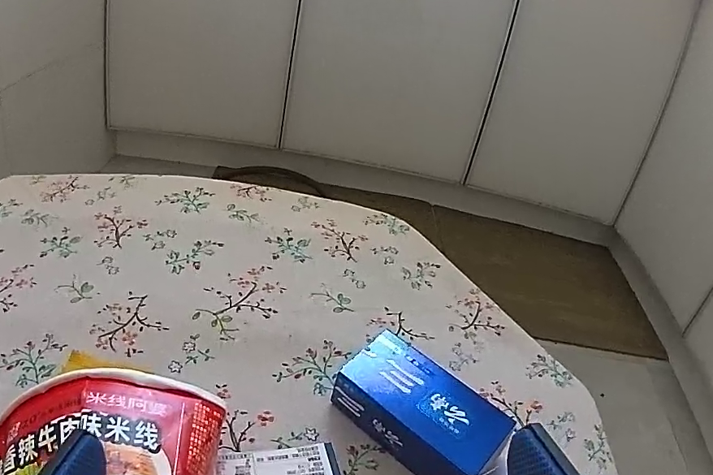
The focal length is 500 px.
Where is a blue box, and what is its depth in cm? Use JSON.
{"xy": [395, 394], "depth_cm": 28.4}
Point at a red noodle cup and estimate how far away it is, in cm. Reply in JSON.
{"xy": [156, 426], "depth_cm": 21.9}
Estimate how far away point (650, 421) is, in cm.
68.7
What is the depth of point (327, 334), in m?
0.365
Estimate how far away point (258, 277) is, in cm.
39.9
